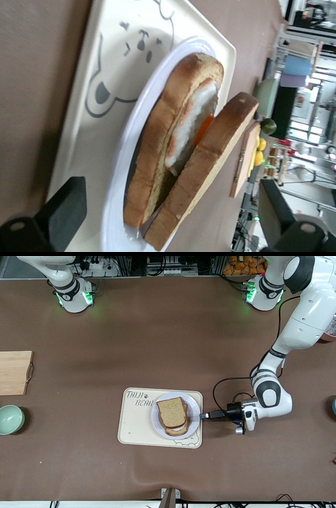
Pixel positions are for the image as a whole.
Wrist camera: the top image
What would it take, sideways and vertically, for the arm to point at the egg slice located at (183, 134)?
right by 0.3 cm; up by 1.7 cm

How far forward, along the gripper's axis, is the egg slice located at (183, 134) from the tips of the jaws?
6.7 cm

